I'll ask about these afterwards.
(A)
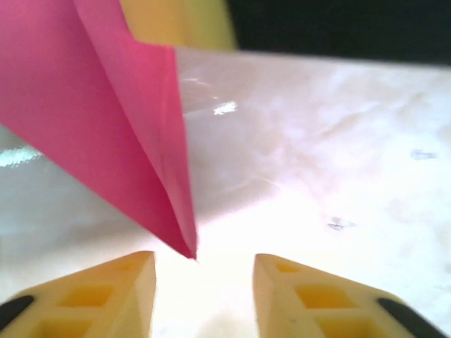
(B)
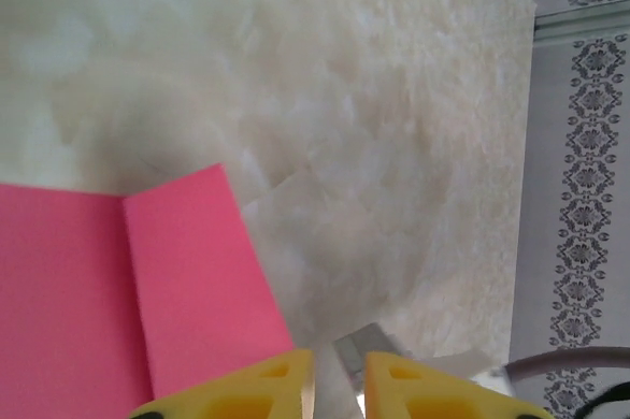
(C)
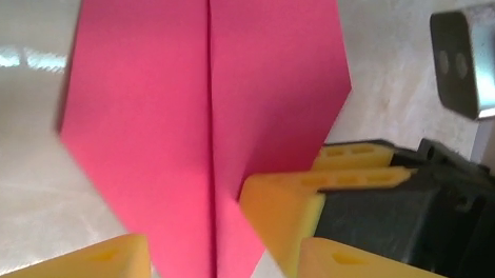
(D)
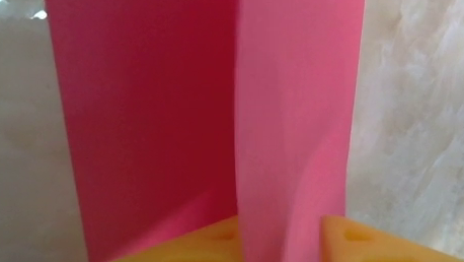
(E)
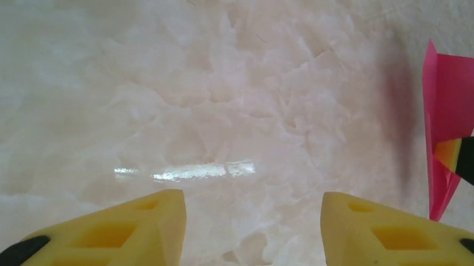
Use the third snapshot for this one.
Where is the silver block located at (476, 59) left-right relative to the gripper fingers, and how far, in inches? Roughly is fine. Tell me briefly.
Looks like 3 in to the right.
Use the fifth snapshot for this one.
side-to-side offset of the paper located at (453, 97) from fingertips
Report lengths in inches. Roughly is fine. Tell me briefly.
It comes to 8 in to the right.
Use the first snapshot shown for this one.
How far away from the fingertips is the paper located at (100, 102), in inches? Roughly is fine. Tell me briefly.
Something like 3 in.
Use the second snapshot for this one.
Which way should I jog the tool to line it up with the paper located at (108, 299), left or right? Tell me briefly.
left
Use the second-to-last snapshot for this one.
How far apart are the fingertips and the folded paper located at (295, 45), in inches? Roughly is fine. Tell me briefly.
About 2 in from the folded paper located at (295, 45).
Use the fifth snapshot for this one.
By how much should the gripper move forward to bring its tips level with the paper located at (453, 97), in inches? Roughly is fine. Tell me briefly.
Roughly 9 in.
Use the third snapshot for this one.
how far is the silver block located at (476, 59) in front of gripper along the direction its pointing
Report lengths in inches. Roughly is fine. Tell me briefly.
I'd say 2 in.
